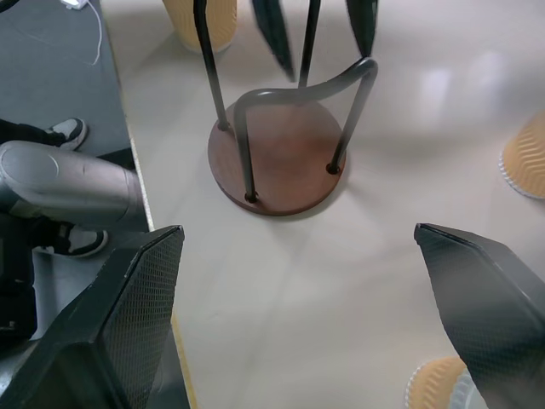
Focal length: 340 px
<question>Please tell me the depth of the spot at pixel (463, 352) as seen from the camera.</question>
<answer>0.077 m</answer>
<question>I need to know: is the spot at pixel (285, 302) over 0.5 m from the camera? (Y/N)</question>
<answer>N</answer>
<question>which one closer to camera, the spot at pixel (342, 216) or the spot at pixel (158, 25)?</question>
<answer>the spot at pixel (342, 216)</answer>
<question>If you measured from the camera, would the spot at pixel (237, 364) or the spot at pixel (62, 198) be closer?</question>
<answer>the spot at pixel (237, 364)</answer>
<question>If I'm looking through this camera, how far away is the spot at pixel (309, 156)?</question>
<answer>0.260 m</answer>
